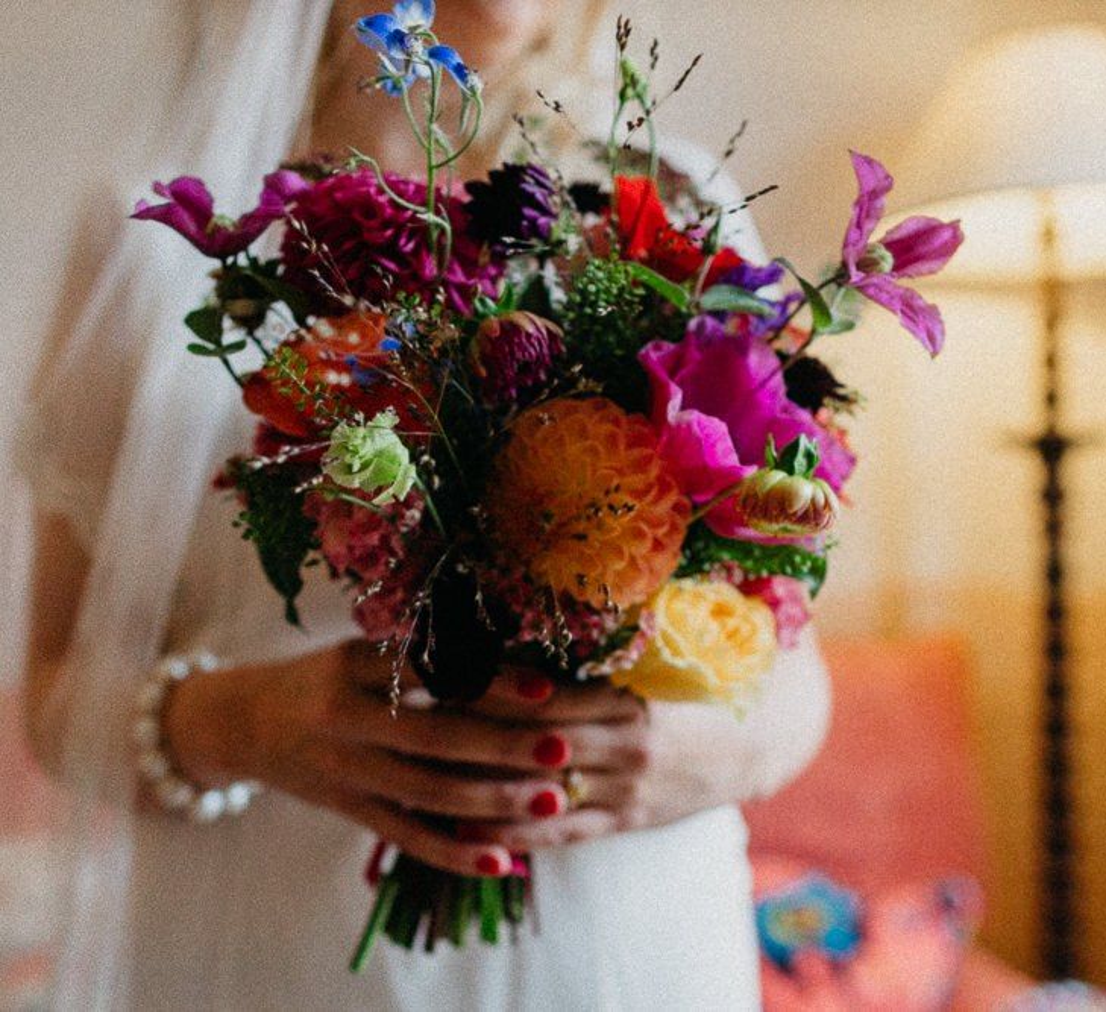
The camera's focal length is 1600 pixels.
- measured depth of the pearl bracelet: 0.729 m
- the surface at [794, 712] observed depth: 0.737 m
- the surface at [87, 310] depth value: 0.723 m
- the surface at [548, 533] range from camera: 0.541 m
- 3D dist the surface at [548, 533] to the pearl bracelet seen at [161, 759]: 0.279 m
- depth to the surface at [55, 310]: 0.742 m
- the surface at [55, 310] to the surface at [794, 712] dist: 0.389 m
